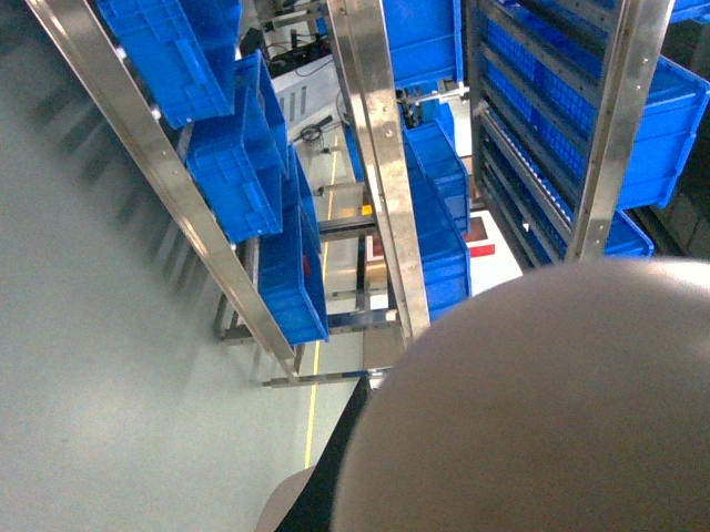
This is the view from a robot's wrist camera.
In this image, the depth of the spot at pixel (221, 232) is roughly 125.9 cm.
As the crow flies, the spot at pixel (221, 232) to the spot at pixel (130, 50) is 48.3 cm.
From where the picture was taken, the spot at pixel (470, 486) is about 6.0 cm away.
